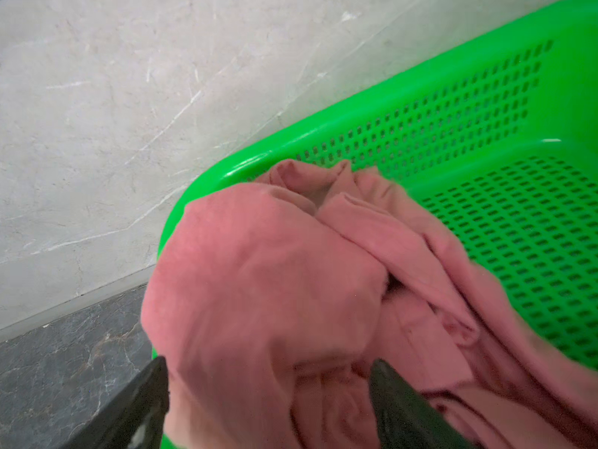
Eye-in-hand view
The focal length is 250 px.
I'm trying to figure out if the surface at (24, 84) or the surface at (92, 281) is closer to the camera. Which?
The surface at (24, 84)

Which is the more faraway one, the surface at (415, 84) or the surface at (145, 234)?
The surface at (145, 234)

what depth is the surface at (73, 253) at
25.1 cm

The surface at (145, 234) and the surface at (24, 84): distance?
15.7 cm

Depth reading at the surface at (204, 18)?
14.3 cm

What's the range from the camera to the surface at (142, 264)?
30.2 cm

